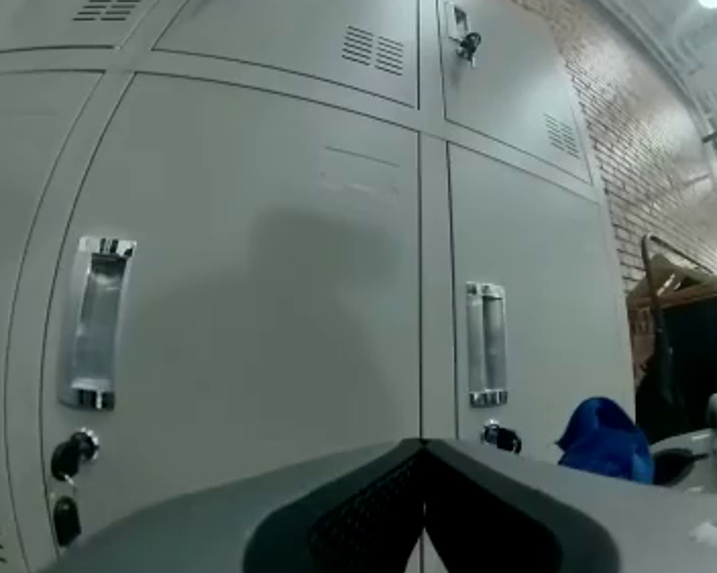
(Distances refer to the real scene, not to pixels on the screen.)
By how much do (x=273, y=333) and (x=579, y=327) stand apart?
31.0 centimetres

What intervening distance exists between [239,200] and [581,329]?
35.5 cm

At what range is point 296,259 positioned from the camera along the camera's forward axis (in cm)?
21.9

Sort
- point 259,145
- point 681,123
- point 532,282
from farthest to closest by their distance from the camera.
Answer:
1. point 681,123
2. point 532,282
3. point 259,145

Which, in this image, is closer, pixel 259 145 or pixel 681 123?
pixel 259 145

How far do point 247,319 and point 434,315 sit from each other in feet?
0.451

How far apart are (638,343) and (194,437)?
127.3 centimetres

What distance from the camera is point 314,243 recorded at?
0.225 meters

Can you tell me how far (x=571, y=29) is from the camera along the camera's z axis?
200.4 centimetres

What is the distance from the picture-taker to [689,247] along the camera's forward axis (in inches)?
68.77

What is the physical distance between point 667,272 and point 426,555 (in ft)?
4.300

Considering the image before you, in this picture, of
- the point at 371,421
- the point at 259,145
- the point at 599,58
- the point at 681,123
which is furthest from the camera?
the point at 681,123

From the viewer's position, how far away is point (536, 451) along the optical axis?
23.2 centimetres

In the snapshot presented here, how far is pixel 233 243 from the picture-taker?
20.9cm

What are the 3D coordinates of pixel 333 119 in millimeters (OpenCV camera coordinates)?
(-26, -146, 255)

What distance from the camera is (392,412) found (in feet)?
0.689

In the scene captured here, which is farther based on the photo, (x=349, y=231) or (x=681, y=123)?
(x=681, y=123)

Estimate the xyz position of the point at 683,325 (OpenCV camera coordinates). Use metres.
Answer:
(1.047, 0.124, 0.656)

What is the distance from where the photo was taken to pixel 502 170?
0.995ft

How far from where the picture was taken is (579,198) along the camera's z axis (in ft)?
1.130

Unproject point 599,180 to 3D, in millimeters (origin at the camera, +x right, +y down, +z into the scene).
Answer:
(372, -175, 377)

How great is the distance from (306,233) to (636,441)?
27.6 centimetres

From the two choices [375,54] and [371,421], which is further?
[375,54]
